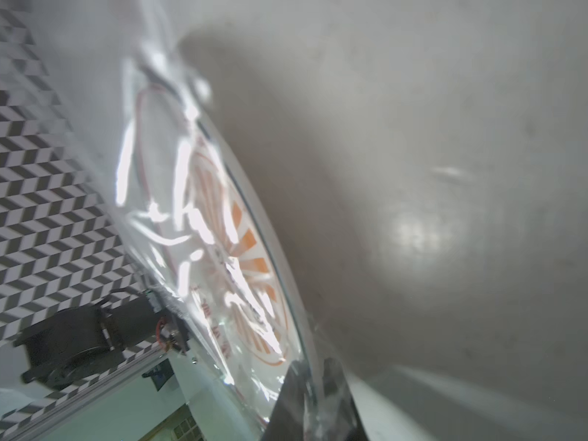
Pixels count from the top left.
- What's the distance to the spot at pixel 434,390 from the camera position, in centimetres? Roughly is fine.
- About 7 centimetres.
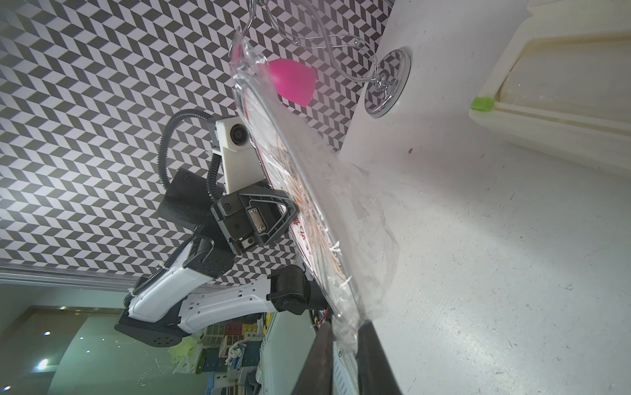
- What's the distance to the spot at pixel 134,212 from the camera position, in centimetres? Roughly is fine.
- About 59 centimetres.
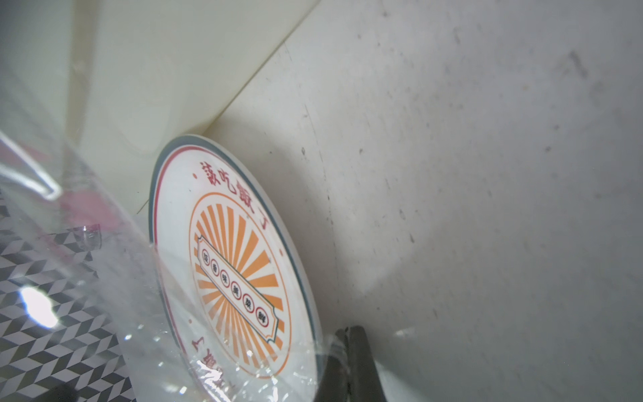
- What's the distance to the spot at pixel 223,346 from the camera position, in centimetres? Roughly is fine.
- About 16 centimetres.
